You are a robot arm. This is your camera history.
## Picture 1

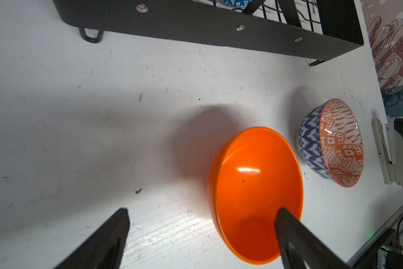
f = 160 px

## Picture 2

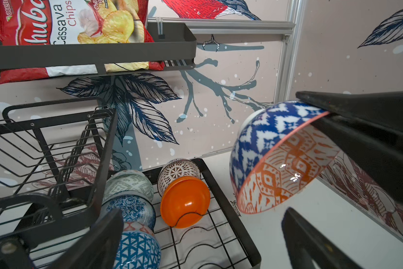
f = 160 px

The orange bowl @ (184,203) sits 32.1 cm from the gripper's fingertips.
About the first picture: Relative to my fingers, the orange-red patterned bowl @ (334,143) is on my right.
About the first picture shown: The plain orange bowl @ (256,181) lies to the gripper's right.
